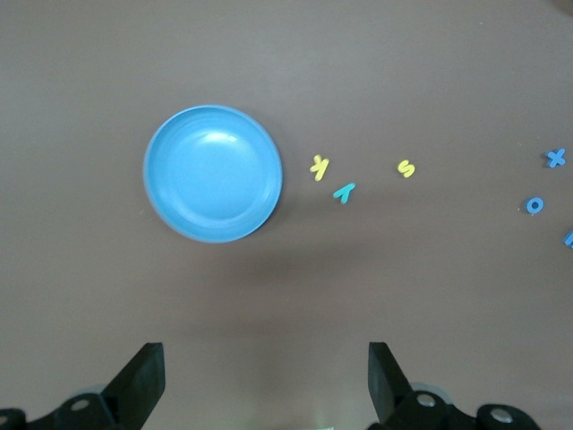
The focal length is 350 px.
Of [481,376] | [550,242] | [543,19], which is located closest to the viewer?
[543,19]

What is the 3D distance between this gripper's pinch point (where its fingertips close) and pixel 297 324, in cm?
43.9

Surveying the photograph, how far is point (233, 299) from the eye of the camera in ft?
1.889

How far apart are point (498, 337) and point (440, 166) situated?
32.0 centimetres

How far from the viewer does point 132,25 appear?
0.474 meters

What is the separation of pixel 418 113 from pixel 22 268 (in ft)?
2.197

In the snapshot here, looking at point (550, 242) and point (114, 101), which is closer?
point (114, 101)

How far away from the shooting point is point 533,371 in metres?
0.608

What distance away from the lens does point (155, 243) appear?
55.2 cm

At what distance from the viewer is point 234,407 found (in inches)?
24.75

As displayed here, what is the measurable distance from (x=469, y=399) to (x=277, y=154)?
1.830 feet

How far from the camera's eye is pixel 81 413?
0.325 feet

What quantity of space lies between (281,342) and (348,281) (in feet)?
0.519

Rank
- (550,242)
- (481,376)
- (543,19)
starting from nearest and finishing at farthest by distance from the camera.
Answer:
(543,19) → (550,242) → (481,376)

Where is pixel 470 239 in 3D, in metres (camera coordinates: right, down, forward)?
(0.288, 0.033, 0.549)

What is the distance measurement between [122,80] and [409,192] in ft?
1.486

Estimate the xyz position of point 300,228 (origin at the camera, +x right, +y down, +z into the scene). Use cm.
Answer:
(1.7, 1.5, 54.6)

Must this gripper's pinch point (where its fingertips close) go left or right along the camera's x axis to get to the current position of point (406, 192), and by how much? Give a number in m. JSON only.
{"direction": "right", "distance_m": 0.190}

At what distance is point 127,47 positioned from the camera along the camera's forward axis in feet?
1.578

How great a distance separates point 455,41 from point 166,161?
17.47 inches

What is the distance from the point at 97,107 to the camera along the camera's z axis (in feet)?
1.644

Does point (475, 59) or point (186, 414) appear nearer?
point (475, 59)

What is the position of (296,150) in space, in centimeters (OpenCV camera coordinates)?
(1.1, -10.1, 51.6)

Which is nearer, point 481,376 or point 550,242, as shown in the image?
point 550,242

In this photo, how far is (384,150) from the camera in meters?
0.515

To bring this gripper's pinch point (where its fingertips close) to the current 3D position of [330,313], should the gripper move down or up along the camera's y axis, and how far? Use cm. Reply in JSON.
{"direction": "down", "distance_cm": 9.7}

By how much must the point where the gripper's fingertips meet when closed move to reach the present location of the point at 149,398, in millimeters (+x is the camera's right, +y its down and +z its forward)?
(-45, 8, -29)
